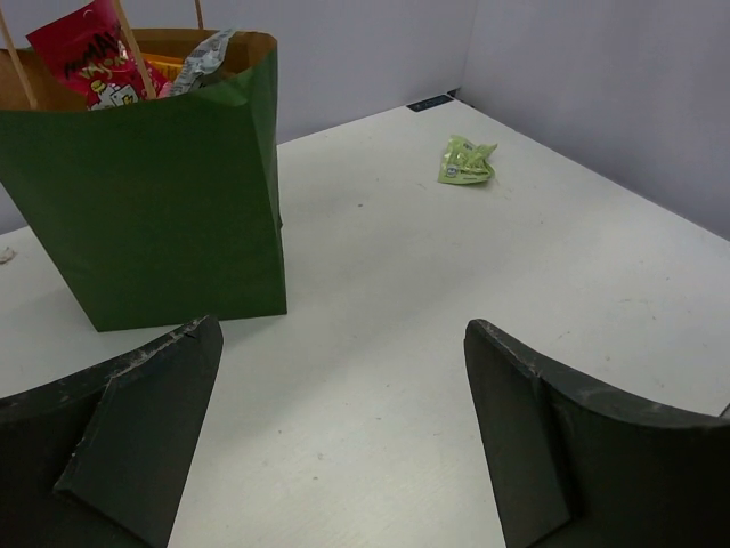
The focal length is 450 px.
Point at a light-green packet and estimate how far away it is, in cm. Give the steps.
Location: (464, 166)
Edges: (442, 157), (491, 168)
Span in pixels = sqrt((491 - 442)^2 + (168 - 157)^2) = 50 px
Actual span: about 8.1 cm
Distance = focal length * actual span / span in pixels = 450 * 8.1 / 50 = 72.9 cm
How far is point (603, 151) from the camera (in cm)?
77.6
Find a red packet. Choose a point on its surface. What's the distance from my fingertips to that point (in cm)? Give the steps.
Where the fingertips would meet: pixel (340, 328), depth: about 14.9 cm
Red packet: pixel (82, 48), depth: about 32.5 cm
Ahead = object depth - fingertip depth = 32.5 - 14.9 = 17.6 cm
Right of the fingertips: about -19.6 cm
Down from the fingertips: about -18.6 cm
Distance = sqrt(ahead^2 + right^2 + down^2) = sqrt(17.6^2 + (-19.6)^2 + (-18.6)^2) = 32.2 cm
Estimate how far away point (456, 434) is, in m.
0.42
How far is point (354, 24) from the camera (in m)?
0.73
